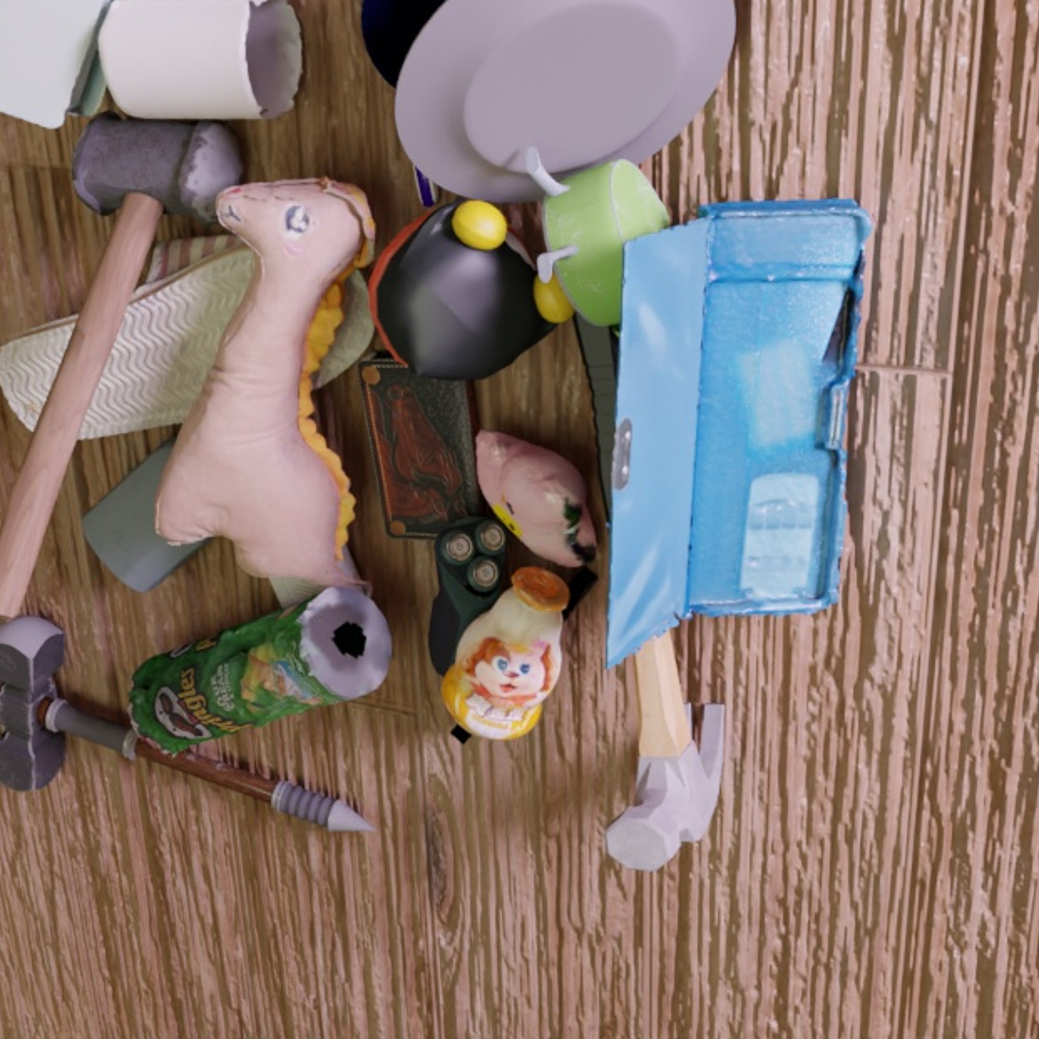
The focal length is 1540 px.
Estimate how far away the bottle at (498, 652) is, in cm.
92.4
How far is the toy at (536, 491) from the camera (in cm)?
91.5
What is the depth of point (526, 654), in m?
0.979
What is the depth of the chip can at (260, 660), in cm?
103.3
